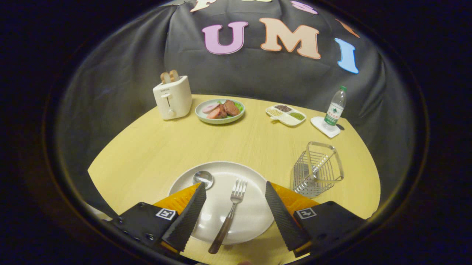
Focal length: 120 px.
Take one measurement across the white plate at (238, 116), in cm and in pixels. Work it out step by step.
True size ≈ 21.8 cm
Opposite edges: (195, 111), (245, 111)
Size in pixels = 245 − 195 = 50 px
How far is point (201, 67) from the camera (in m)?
0.625
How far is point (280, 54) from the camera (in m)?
0.461
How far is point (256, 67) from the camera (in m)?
0.559
